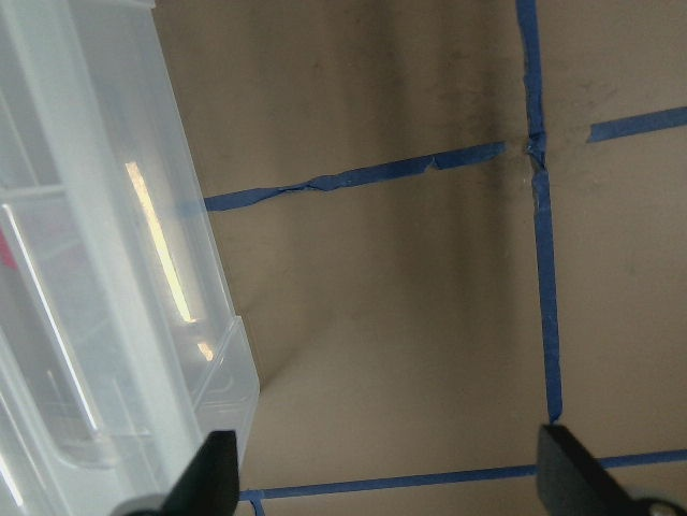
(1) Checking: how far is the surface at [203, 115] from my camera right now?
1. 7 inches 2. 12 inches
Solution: 2
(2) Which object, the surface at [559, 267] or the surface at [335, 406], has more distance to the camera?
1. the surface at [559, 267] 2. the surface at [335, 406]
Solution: 2
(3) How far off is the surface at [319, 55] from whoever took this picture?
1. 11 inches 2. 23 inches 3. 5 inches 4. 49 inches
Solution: 1
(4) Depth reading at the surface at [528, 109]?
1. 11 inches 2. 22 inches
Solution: 1
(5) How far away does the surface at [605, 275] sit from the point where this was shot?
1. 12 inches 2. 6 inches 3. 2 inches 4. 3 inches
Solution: 1
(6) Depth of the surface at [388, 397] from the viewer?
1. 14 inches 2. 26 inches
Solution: 1
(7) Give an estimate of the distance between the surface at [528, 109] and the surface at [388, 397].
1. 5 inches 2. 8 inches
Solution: 2
